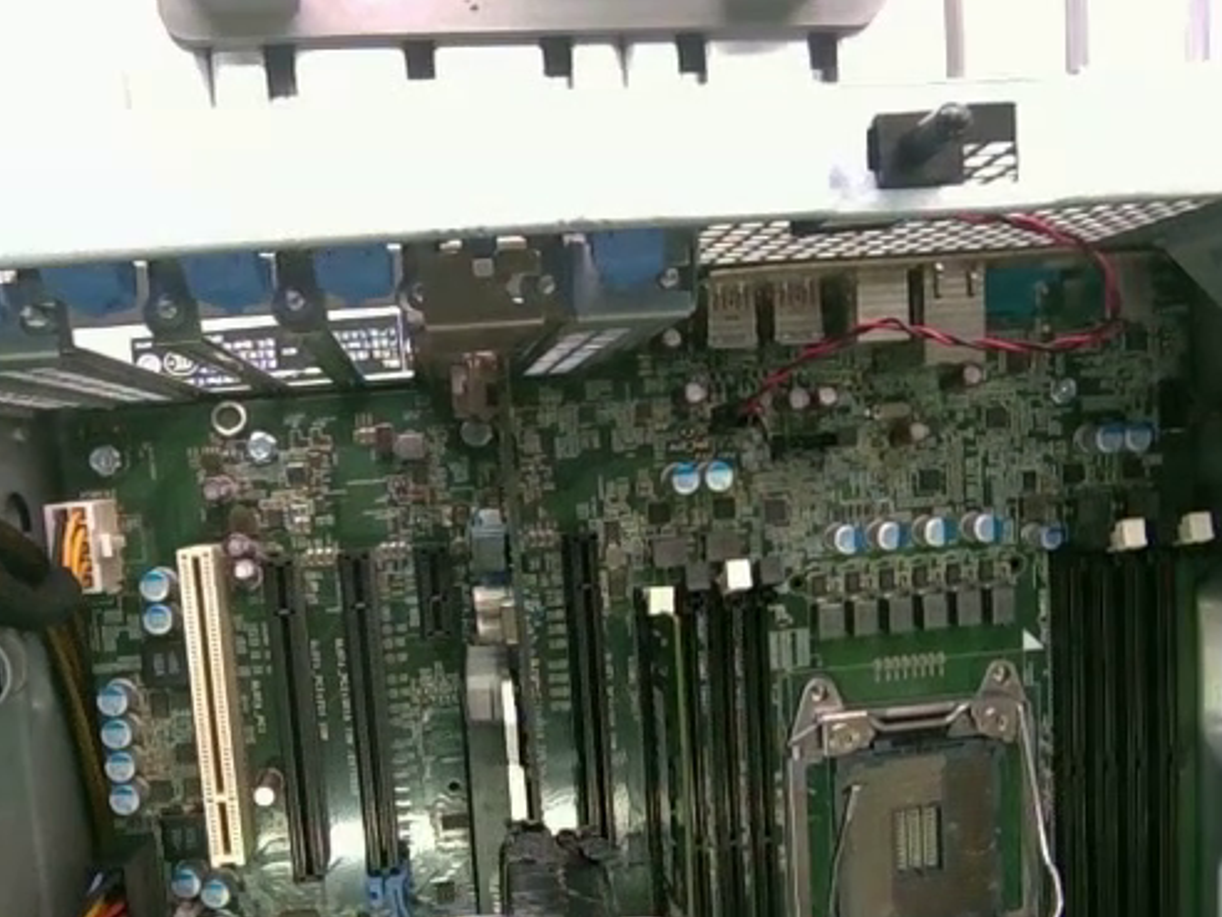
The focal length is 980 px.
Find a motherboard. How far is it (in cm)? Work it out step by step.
Position in the image: (627, 639)
Edges: (93, 653), (1176, 653)
Size in pixels = 1176 − 93 = 1083 px
Real size ≈ 31.2 cm
Depth = focal length × real size / size in pixels = 980 × 31.2 / 1083 = 28.2 cm
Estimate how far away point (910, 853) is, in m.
0.288
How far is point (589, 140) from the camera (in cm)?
11.8
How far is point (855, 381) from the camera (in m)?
0.275
